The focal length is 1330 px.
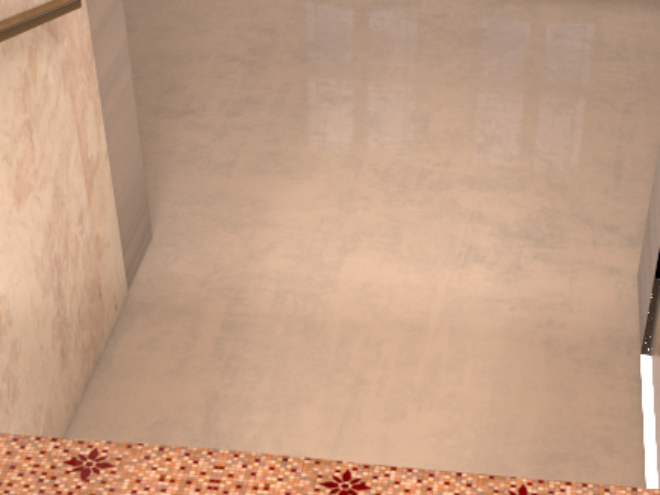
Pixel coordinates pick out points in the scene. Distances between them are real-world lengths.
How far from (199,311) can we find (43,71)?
2426 millimetres

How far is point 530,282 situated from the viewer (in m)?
10.6

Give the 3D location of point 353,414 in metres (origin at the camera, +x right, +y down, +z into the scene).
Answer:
(0.15, 1.13, 9.22)

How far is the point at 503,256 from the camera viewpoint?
10911mm

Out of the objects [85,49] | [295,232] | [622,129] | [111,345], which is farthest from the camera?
[622,129]

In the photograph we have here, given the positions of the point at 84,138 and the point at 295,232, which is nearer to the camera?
the point at 84,138

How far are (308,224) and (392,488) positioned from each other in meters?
7.20

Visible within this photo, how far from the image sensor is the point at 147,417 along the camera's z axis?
30.2ft

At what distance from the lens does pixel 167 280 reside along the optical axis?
1063 cm

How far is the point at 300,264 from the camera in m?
10.8

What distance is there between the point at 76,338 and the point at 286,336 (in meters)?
1.58

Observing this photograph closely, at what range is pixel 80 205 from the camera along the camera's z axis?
30.5 ft

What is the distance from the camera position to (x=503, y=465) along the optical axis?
28.7ft

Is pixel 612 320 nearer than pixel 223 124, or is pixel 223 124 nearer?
pixel 612 320

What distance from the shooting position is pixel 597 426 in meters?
9.07

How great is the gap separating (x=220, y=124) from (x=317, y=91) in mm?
1114

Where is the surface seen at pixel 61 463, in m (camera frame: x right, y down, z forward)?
(-0.86, 0.69, 4.31)

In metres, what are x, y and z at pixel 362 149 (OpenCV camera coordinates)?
(0.30, -0.86, 12.42)

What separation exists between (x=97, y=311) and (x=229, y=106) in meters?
3.87

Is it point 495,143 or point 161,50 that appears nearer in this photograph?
point 495,143

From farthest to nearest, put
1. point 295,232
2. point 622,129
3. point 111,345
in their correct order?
point 622,129, point 295,232, point 111,345

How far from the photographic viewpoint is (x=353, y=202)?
38.2 feet

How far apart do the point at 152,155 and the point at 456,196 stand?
272cm
